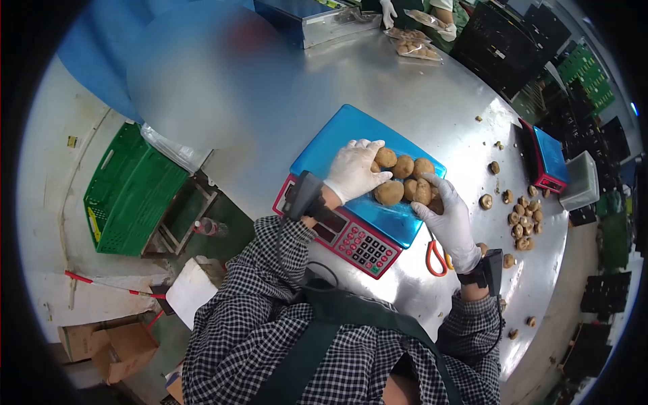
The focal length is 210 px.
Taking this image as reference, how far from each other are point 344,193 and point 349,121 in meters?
0.212

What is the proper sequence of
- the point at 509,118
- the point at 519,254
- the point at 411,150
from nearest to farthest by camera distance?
1. the point at 411,150
2. the point at 519,254
3. the point at 509,118

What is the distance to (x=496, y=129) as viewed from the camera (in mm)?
601

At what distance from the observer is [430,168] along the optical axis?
382mm

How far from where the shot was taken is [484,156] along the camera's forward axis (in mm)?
564

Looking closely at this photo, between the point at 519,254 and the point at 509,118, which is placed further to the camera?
the point at 509,118

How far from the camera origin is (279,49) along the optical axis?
616mm

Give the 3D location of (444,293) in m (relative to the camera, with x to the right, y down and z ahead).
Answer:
(0.299, 0.242, 0.463)

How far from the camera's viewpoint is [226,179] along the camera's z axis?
0.583 m

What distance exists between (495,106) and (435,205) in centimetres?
76.9

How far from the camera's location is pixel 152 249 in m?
1.131

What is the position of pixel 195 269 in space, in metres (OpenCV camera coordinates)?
(-0.477, 0.224, 0.570)

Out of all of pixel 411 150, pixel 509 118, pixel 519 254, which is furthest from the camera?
pixel 509 118

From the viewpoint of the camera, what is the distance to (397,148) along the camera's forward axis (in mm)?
429

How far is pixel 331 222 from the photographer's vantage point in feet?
1.451

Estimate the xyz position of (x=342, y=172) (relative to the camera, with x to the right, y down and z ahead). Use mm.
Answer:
(14, -49, 324)

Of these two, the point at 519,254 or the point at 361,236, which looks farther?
the point at 519,254

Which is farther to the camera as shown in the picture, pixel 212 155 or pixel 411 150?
pixel 212 155

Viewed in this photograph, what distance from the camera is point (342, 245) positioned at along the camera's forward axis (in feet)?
1.468

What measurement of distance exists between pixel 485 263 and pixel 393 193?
0.211 meters

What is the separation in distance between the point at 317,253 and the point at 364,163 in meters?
0.258

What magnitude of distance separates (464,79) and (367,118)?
0.629m

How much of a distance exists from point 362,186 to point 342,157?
2.41 inches
